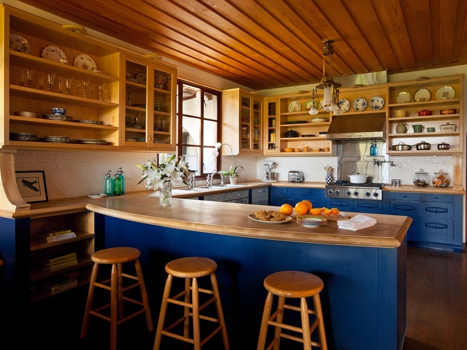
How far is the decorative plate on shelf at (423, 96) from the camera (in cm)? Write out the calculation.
Edges: (413, 95), (431, 95)
Real size ≈ 28.8 cm
Apparent size = 431 - 413 = 18 px
Focal length ≈ 330 px
Distance from the camera = focal length · real size / apparent size = 330 · 28.8 / 18 = 528.0 cm
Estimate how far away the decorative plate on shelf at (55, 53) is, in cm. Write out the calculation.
Edges: (41, 51), (67, 58)
Real size ≈ 27.5 cm
Apparent size = √((67 - 41)² + (58 - 51)²) = 27 px
Distance from the camera = focal length · real size / apparent size = 330 · 27.5 / 27 = 336.1 cm
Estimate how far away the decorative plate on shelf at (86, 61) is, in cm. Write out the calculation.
Edges: (73, 61), (96, 66)
Real size ≈ 26.3 cm
Apparent size = √((96 - 73)² + (66 - 61)²) = 24 px
Distance from the camera = focal length · real size / apparent size = 330 · 26.3 / 24 = 361.6 cm
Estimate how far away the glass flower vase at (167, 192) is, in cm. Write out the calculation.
Edges: (166, 181), (164, 206)
Real size ≈ 22.9 cm
Apparent size = √((166 - 164)² + (206 - 181)²) = 25 px
Distance from the camera = focal length · real size / apparent size = 330 · 22.9 / 25 = 302.3 cm
